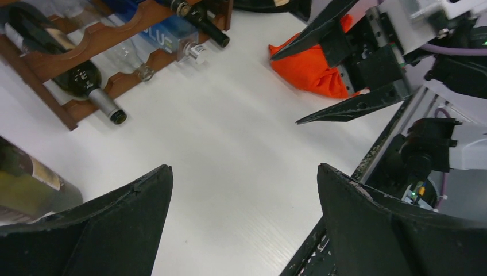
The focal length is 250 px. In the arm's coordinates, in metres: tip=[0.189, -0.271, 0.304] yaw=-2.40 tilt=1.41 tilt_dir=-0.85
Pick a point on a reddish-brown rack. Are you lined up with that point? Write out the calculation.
Reddish-brown rack: pixel (38, 66)
Going straight down, the gripper lands at: (218, 240)
Gap right in the image ≈ -0.263 m
Gap up in the image ≈ 0.195 m
Image right, in the arm's axes = (cos(yaw), sin(yaw)) = (cos(-2.40), sin(-2.40)) = (-0.737, -0.675)
Image up, in the arm's axes = (-sin(yaw), cos(yaw)) = (0.675, -0.737)
Move = gap right · image right + gap up · image up = -0.263 · (-0.737, -0.675) + 0.195 · (0.675, -0.737) = (0.325, 0.034) m
New position = tip + move = (0.189, -0.271) + (0.325, 0.034) = (0.514, -0.237) m
Distance to move = √(0.325² + 0.034²) = 0.327 m
Lined up (within 0.02 m)? 0.327 ≥ 0.02, so no
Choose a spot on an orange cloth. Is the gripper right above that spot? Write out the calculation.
Orange cloth: pixel (303, 68)
Going straight down, the gripper lands at: (218, 240)
Gap right in the image ≈ 0.162 m
Gap up in the image ≈ 0.341 m
Image right, in the arm's axes = (cos(yaw), sin(yaw)) = (cos(-2.40), sin(-2.40)) = (-0.737, -0.675)
Image up, in the arm's axes = (-sin(yaw), cos(yaw)) = (0.675, -0.737)
Move = gap right · image right + gap up · image up = 0.162 · (-0.737, -0.675) + 0.341 · (0.675, -0.737) = (0.111, -0.361) m
New position = tip + move = (0.189, -0.271) + (0.111, -0.361) = (0.300, -0.632) m
Distance to move = √(0.111² + (-0.361)²) = 0.378 m
Lined up (within 0.02 m)? 0.378 ≥ 0.02, so no
